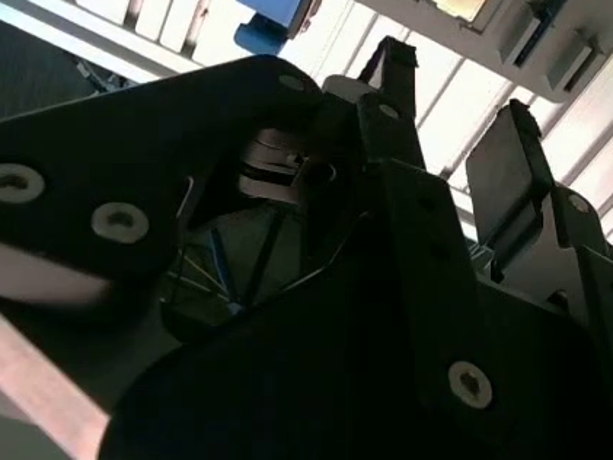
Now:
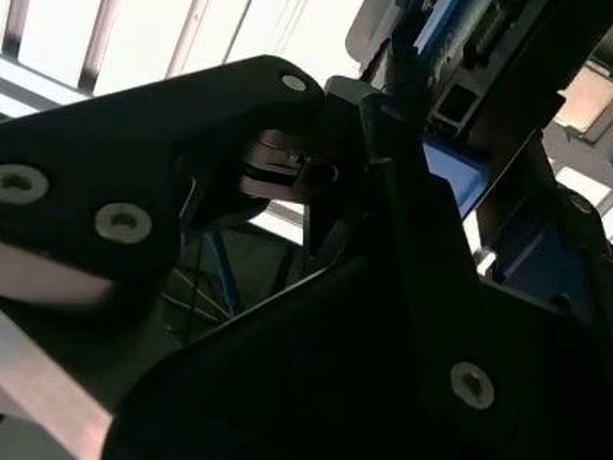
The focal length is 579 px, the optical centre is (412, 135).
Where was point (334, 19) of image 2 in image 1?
out of view
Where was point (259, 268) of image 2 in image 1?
[248, 240]
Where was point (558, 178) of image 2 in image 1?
[461, 70]
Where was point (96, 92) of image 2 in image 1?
[78, 1]
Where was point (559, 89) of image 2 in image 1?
out of view
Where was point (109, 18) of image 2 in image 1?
out of view
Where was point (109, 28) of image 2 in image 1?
out of view
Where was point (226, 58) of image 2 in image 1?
out of view
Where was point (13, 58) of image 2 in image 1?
out of view
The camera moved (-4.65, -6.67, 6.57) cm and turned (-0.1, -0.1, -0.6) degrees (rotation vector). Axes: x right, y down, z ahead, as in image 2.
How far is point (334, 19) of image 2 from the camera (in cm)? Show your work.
Same point in image 1: out of view, so can't triangulate
Depth ~ 27.7 cm
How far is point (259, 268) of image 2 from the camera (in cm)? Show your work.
Same point in image 1: (248, 240)
Lens distortion: small
With the camera's turn undone = (248, 240) rotated by (0.1, 0.1, 0.6) degrees = (248, 237)
Shift in y = 237 - 268 = -31 px
Pixels from centre = 237 - 135 = 102 px
Depth = (focal length * move down - pixels from centre * move ahead) / shift = (579 * (-6.67) - 102 * 6.57) / (-31) = (-3861.93 - 670.14) / (-31) = -4532.07 / (-31) = 146.2 cm
